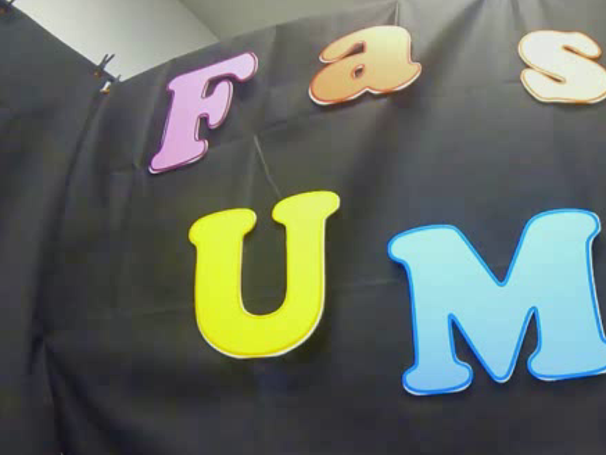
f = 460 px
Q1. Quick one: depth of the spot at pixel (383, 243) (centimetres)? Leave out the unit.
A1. 71.5

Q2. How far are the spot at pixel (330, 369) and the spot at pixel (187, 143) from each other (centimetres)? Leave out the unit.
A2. 62.0

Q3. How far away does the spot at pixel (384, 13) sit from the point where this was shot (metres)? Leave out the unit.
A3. 0.915

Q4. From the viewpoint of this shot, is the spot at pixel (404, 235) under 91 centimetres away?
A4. Yes

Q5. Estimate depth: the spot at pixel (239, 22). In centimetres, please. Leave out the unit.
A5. 238.2

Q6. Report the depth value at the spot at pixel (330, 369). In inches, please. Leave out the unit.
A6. 26.9

